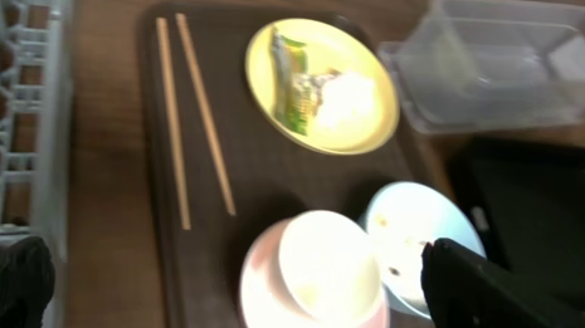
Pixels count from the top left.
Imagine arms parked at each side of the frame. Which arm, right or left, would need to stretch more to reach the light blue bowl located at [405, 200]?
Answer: Left.
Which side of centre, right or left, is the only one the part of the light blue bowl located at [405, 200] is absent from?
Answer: Left.
